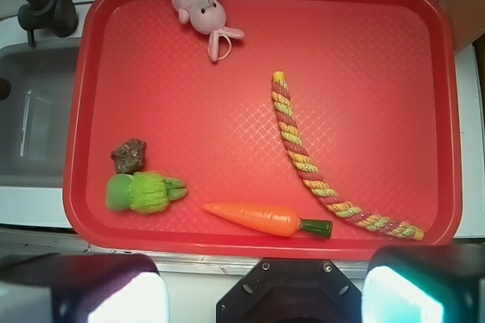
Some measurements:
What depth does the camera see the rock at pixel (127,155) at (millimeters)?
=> 275
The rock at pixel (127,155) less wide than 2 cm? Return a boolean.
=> False
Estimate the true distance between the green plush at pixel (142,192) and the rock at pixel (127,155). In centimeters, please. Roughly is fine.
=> 4
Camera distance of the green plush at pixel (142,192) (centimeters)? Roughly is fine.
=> 26
